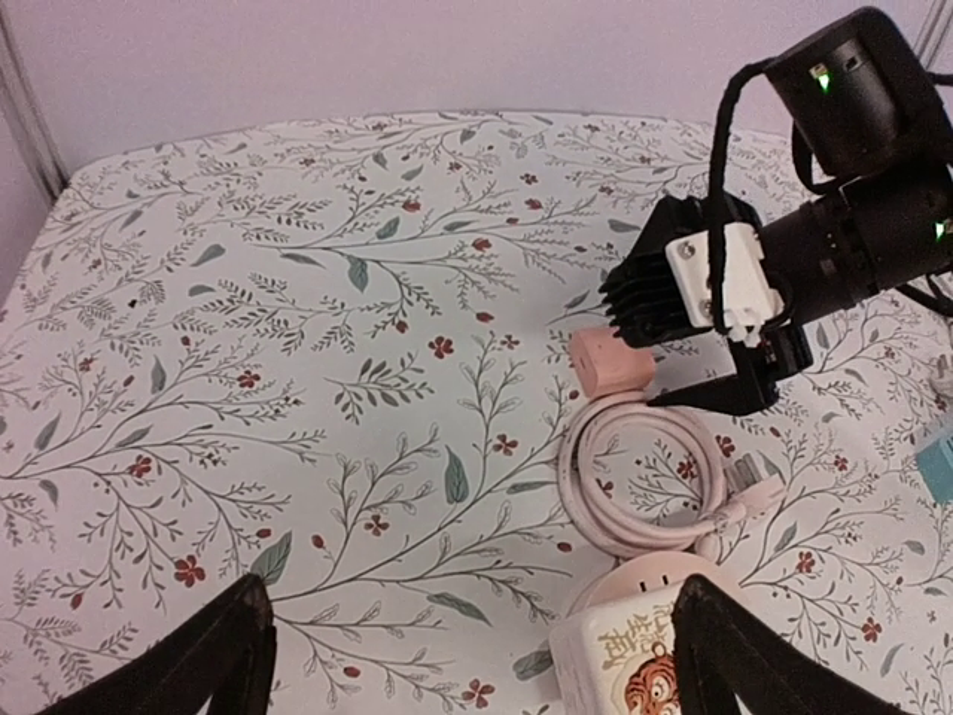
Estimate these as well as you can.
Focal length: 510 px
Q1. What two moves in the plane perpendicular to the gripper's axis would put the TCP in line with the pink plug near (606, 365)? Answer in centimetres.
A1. To line the gripper up with the pink plug near (606, 365) in its own frame, it should move 8.0 cm to the right and 4.7 cm down.

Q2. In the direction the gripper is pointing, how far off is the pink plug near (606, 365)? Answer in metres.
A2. That'd be 0.206 m.

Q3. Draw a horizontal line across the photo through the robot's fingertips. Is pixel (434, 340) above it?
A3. Yes.

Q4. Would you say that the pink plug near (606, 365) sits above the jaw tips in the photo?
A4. Yes.

